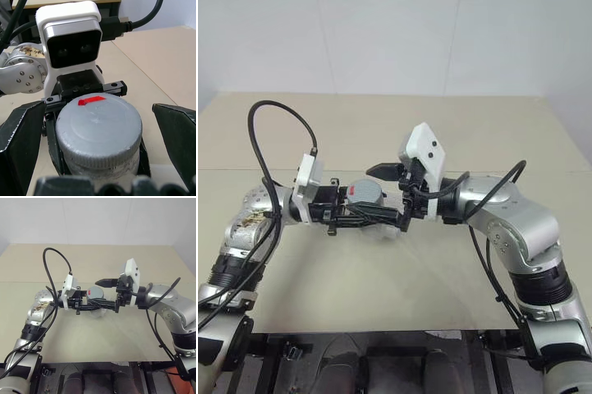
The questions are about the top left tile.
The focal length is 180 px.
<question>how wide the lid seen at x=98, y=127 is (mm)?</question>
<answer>about 45 millimetres</answer>
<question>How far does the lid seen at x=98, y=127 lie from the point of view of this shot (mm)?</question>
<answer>about 90 millimetres</answer>
